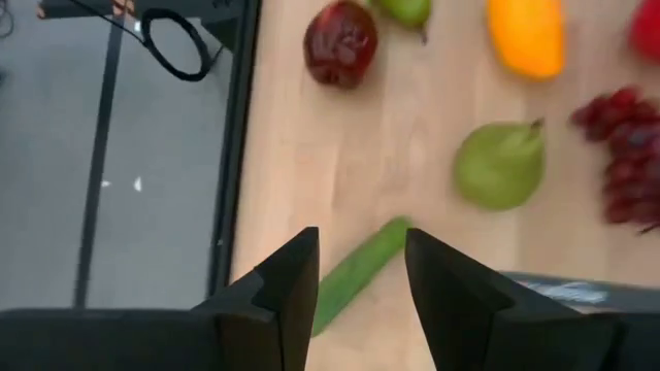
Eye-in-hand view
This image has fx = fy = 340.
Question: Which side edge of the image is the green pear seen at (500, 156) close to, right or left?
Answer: Right

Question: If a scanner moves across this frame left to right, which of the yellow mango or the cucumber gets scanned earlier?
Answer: The cucumber

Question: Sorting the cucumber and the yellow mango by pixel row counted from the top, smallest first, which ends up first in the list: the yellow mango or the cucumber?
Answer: The yellow mango

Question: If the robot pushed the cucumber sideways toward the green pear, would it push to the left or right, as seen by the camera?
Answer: Right

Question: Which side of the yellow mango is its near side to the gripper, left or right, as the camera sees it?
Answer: Left

